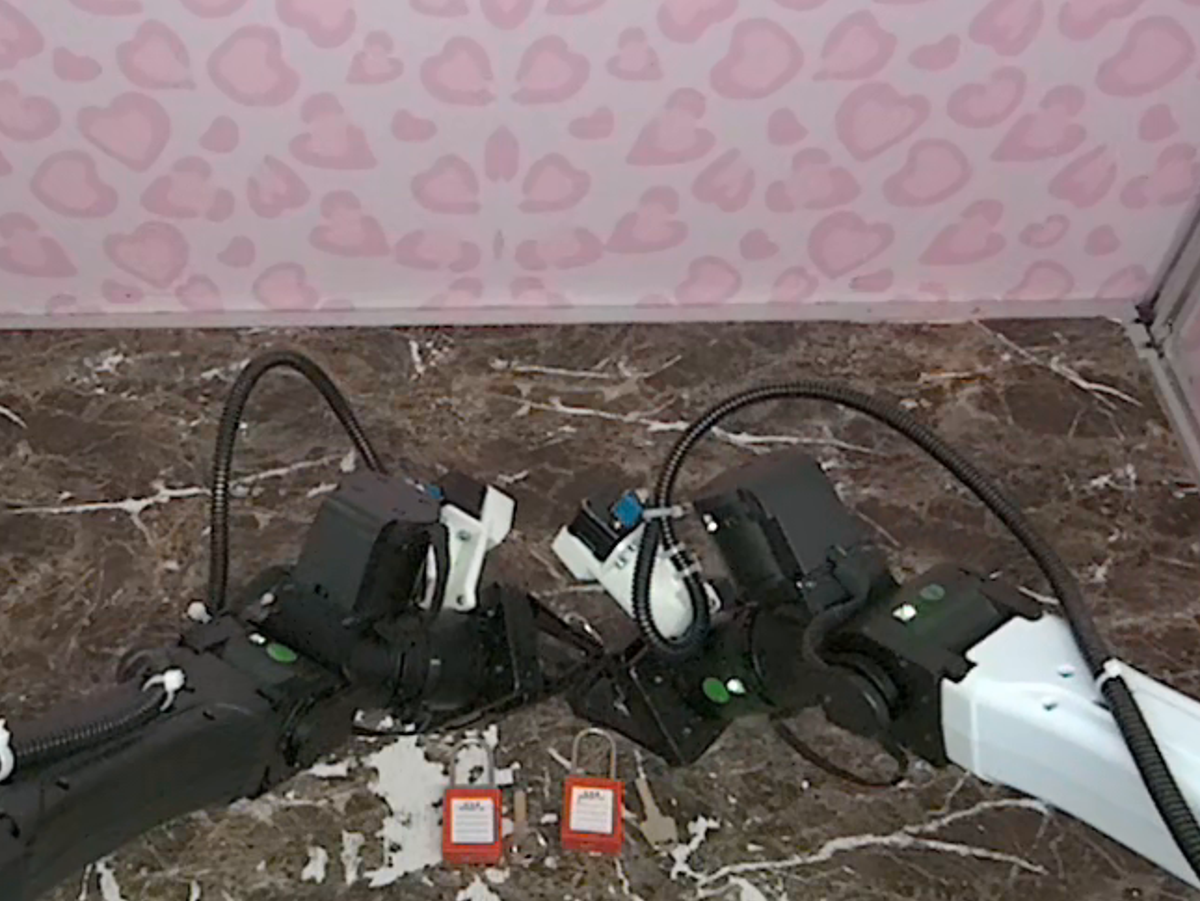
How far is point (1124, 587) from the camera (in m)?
1.054
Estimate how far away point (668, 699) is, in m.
0.742
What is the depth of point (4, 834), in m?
0.480
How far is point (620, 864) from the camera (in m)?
0.913
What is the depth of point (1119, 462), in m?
1.126
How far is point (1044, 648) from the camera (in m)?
0.583
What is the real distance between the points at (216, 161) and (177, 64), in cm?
9.6
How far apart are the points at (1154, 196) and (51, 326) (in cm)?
95.8
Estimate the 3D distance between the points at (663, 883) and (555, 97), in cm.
59.3
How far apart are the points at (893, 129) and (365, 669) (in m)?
0.675
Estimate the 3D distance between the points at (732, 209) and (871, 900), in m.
0.571
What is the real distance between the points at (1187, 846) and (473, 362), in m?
0.793
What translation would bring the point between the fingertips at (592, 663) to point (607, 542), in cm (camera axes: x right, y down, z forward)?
-0.4, -8.2, -10.2
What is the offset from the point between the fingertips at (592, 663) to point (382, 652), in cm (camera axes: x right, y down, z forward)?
-12.5, -2.4, -11.2
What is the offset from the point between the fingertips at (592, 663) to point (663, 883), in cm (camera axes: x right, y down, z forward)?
5.2, 15.2, 5.6
